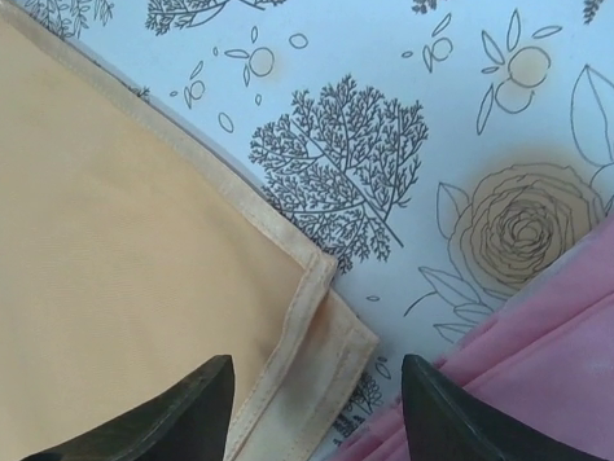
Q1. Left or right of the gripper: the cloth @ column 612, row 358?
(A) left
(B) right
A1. (B)

